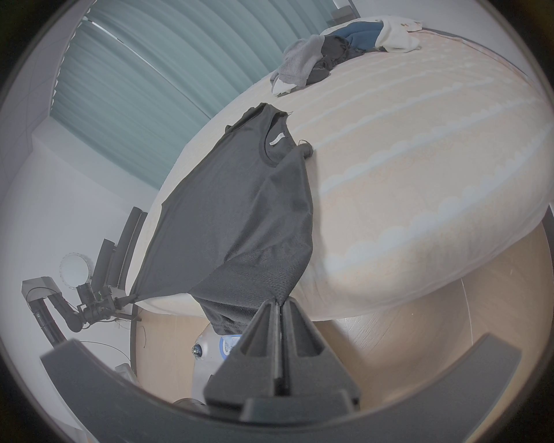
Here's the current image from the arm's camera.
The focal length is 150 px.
Query: The point at (278, 201): more than 13 inches from the lens or not?
Result: nope
Query: does the point at (204, 205) sit closer to the lens than the point at (333, 239) does
Result: nope
Query: What's the distance from my viewpoint to the point at (345, 203)? Report lengths in inches.
Result: 5.2 inches
Query: Please compare the point at (328, 275) and the point at (189, 123) and say which is nearer to the camera.
Result: the point at (328, 275)
